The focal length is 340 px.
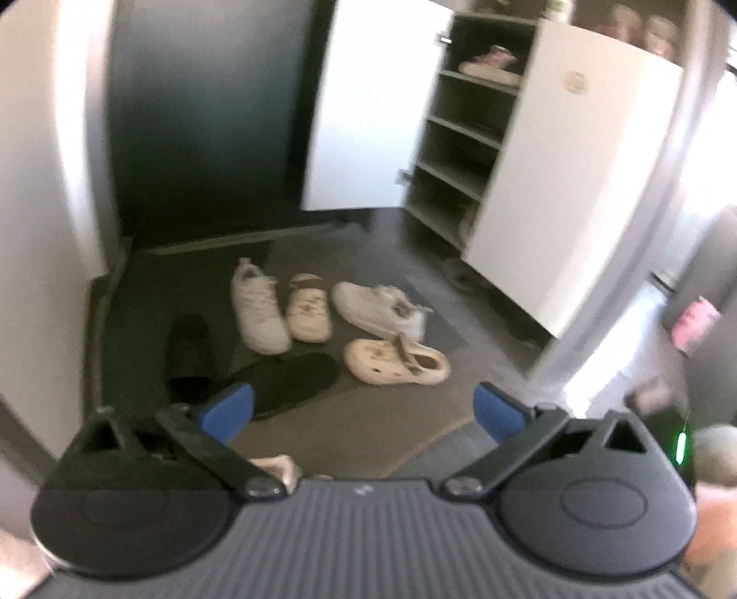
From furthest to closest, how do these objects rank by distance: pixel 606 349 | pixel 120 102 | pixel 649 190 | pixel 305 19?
pixel 606 349, pixel 305 19, pixel 120 102, pixel 649 190

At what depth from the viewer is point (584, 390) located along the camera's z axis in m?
0.927

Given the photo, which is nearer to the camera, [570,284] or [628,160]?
[628,160]

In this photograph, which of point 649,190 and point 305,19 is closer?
point 649,190

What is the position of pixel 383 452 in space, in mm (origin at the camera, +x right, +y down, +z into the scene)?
(33, 309, 666)

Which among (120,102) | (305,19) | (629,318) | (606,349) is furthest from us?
(629,318)

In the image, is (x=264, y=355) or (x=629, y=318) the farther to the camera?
(x=629, y=318)

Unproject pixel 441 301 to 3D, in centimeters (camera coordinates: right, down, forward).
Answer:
(24.5, -1.0, 112.1)

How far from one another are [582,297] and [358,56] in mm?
895

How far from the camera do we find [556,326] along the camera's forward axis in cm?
80.7

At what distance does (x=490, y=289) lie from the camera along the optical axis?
121.7 cm

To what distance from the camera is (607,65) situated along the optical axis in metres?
0.475

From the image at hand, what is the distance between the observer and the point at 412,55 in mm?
858

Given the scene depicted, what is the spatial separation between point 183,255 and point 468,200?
1071mm

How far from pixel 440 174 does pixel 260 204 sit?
0.639 metres

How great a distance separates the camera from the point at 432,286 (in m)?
1.169

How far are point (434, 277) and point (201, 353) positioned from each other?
2.723 feet

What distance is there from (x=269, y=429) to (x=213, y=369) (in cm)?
19.0

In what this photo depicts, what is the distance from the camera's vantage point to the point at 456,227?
1.151m

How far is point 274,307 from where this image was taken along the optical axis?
831 millimetres

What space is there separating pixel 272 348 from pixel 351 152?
64.8 cm

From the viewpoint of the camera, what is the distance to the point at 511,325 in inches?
42.92

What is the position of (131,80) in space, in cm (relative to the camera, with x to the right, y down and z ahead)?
(-69.0, -65.2, 65.4)
